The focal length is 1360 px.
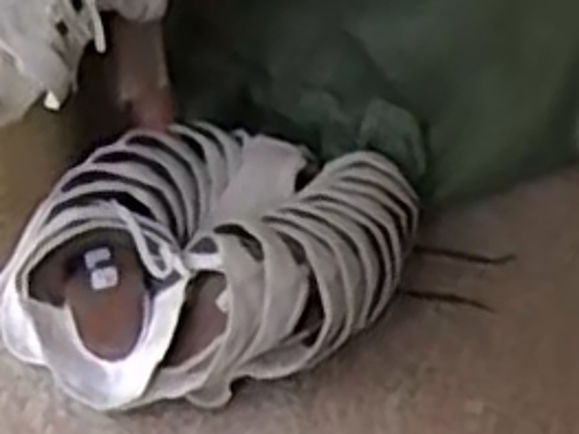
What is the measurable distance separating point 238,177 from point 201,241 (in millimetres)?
130

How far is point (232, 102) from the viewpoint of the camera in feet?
6.076

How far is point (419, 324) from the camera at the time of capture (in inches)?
60.17

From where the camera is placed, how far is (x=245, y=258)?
1366 mm

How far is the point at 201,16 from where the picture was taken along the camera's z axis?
1980 millimetres

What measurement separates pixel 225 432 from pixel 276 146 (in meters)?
0.377

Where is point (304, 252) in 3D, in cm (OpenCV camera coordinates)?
(1.6, 3.6, 139.8)

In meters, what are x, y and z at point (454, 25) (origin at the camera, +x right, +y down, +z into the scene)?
(0.219, -0.254, 1.815)

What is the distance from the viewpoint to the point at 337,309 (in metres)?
1.407

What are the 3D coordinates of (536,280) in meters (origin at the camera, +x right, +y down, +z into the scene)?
(0.292, 0.076, 1.609)

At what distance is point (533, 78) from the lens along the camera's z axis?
1720mm

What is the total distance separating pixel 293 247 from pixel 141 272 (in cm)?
16.7

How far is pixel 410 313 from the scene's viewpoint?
1549mm

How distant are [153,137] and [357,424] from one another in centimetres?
41.3

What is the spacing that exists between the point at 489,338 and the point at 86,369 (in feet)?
1.468

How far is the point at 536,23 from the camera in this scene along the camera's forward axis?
1745mm

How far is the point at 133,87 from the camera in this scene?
1.665 m

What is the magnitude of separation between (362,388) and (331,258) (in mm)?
142
